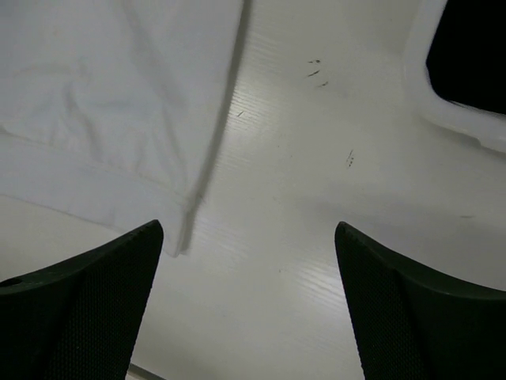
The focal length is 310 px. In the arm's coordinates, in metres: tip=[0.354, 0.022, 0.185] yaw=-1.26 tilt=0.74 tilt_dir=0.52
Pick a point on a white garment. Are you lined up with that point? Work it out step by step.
White garment: at (113, 85)
Where the gripper would land if it went straight down: (288, 181)
Error right in the picture ≈ -0.190 m
Error up in the picture ≈ 0.102 m
Picture right, in the arm's axes = (cos(yaw), sin(yaw)) = (cos(-1.26), sin(-1.26)) = (0.306, -0.952)
Picture up, in the arm's axes = (-sin(yaw), cos(yaw)) = (0.952, 0.306)
Move = error right · picture right + error up · picture up = -0.190 · (0.306, -0.952) + 0.102 · (0.952, 0.306) = (0.039, 0.212) m
Goal = tip + move = (0.354, 0.022) + (0.039, 0.212) = (0.393, 0.234) m
Length of the move = √(0.039² + 0.212²) = 0.216 m
Lined up (within 0.02 m)? 0.216 ≥ 0.02, so no
